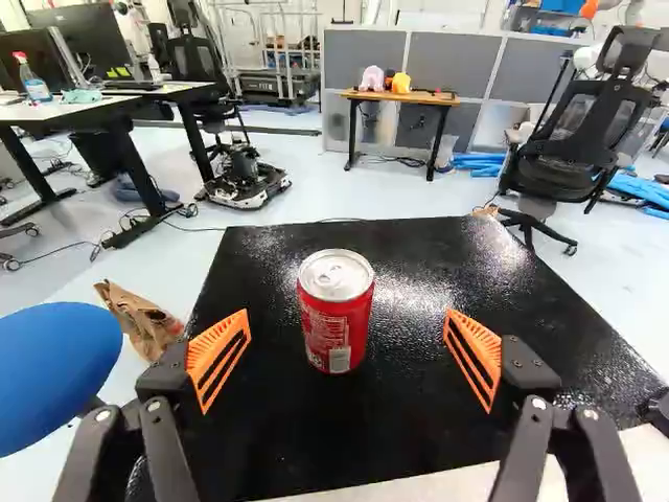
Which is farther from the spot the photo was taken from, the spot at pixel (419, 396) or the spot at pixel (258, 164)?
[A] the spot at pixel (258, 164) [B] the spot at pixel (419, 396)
[A] the spot at pixel (258, 164)
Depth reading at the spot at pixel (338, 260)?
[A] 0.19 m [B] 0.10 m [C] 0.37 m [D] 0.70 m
[A] 0.19 m
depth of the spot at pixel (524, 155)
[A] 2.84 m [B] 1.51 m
[B] 1.51 m
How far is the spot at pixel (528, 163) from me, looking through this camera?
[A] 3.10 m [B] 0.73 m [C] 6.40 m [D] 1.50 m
[D] 1.50 m
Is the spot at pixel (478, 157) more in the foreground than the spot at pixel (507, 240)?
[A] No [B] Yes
[A] No
